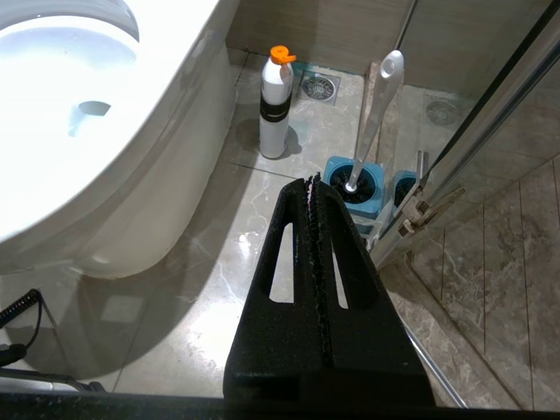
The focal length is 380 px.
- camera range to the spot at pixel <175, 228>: 71.6 centimetres
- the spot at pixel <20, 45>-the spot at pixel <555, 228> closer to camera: the spot at pixel <20, 45>
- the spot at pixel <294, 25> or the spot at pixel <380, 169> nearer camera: the spot at pixel <380, 169>
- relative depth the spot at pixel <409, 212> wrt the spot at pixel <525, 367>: -17.2 centimetres
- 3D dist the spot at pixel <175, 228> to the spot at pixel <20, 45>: 37.8 centimetres
